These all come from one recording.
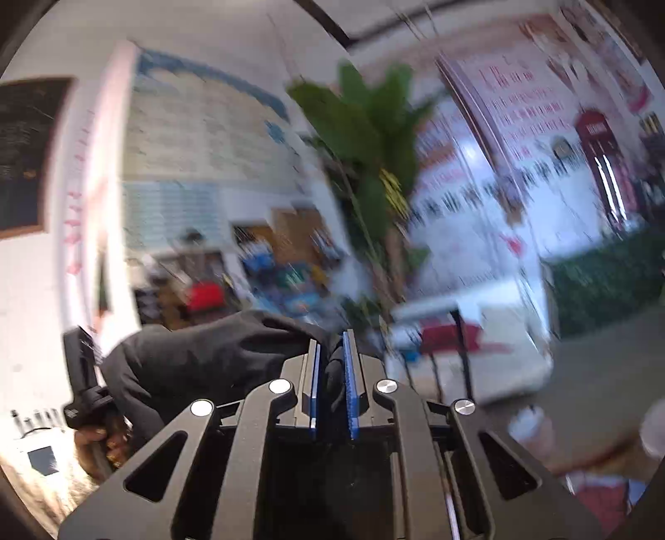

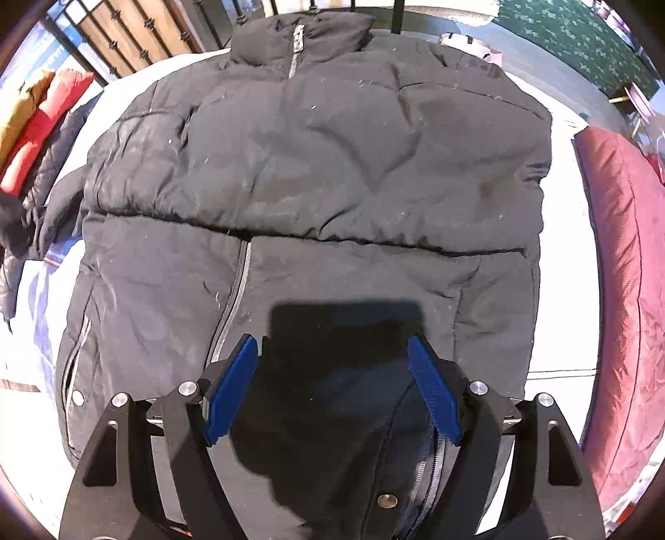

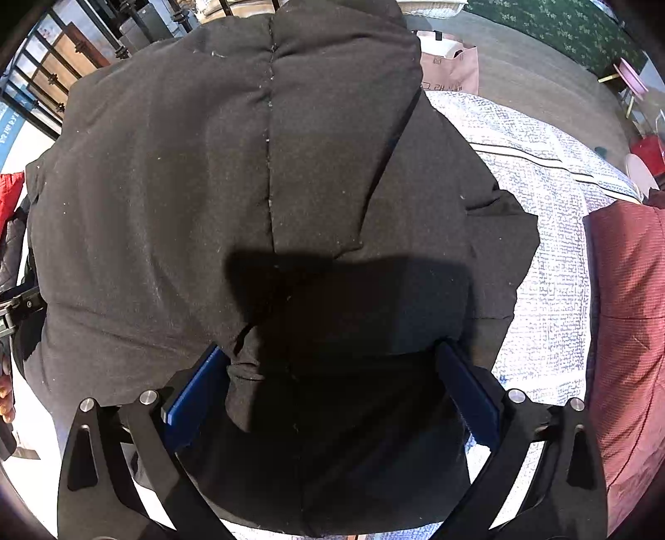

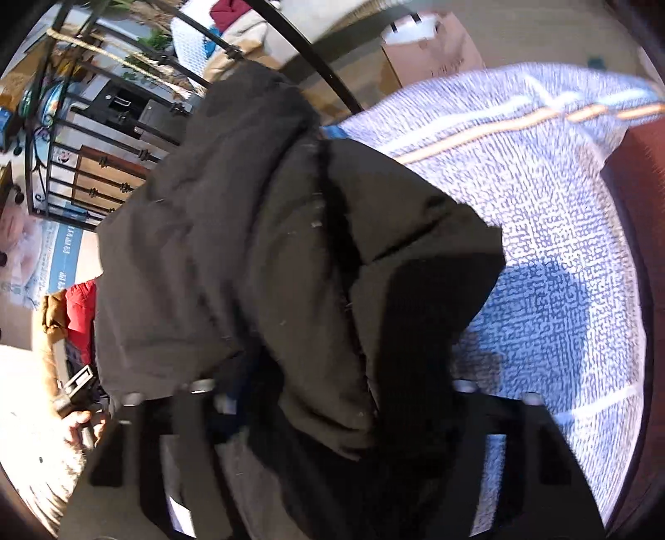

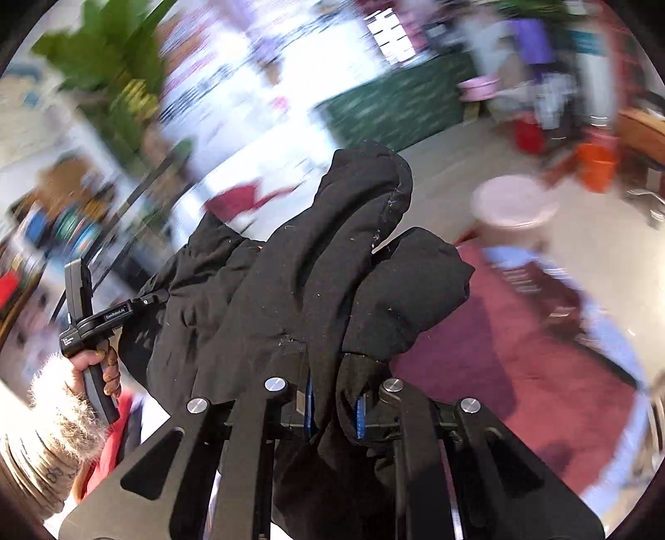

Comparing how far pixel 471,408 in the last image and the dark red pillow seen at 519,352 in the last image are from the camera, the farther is the dark red pillow seen at 519,352 in the last image.
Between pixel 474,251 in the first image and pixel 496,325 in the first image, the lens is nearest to pixel 496,325 in the first image.
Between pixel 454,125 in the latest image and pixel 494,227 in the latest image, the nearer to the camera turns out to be pixel 494,227 in the latest image.
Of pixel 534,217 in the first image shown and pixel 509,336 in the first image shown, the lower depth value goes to pixel 509,336 in the first image shown.
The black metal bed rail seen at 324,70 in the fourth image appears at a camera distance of 0.5 m.
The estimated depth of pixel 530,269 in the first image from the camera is 1.8 m.
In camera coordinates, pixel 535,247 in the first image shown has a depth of 1.8 m.
